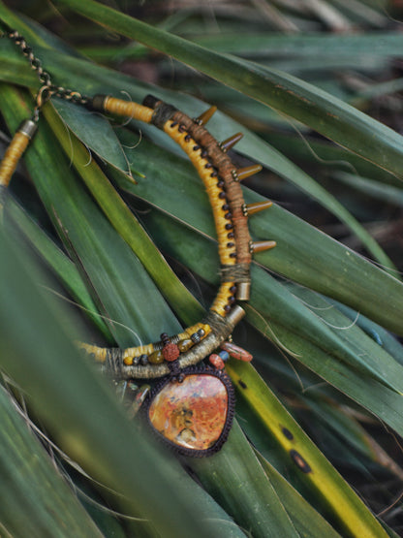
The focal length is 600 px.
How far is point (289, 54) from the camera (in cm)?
34.3
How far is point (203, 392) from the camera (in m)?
0.291
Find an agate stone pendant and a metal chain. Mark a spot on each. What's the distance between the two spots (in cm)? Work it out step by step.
Agate stone pendant: at (193, 410), depth ≈ 29.0 cm
Metal chain: at (45, 76), depth ≈ 31.2 cm
Difference across the image ≈ 18.5 cm
Depth difference = 31.2 - 29.0 = 2.2 cm
Distance = √(difference across the image² + depth difference²) = √(18.5² + 2.2²) = 18.6 cm
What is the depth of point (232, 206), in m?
0.305
